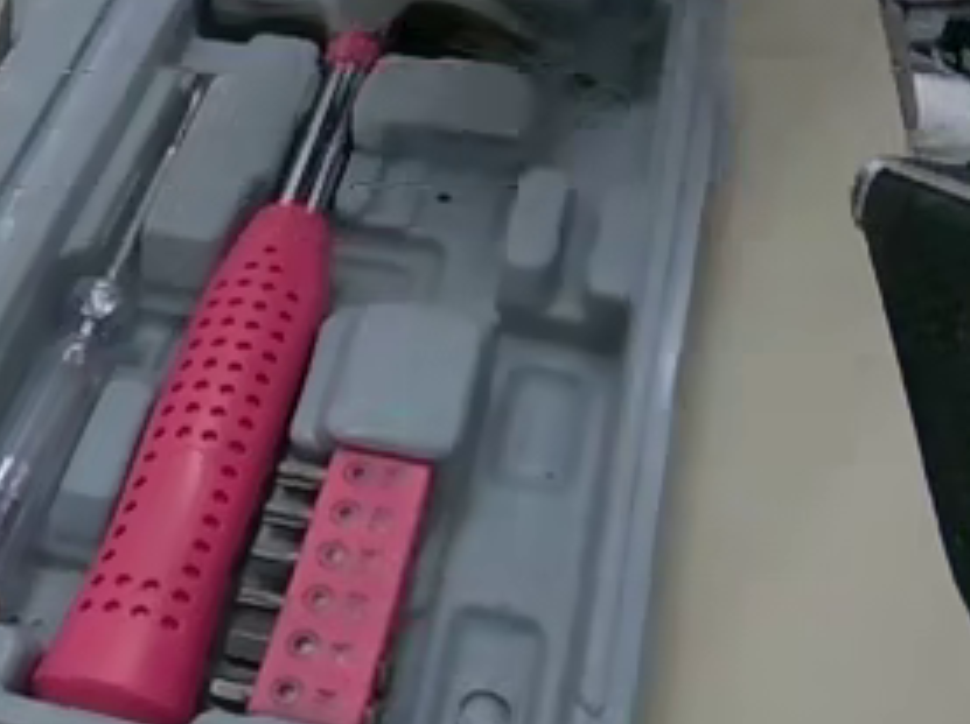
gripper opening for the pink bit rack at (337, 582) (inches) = 0.6
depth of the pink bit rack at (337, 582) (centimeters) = 20.3
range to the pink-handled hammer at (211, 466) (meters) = 0.213
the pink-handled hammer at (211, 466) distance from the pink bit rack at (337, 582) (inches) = 1.1
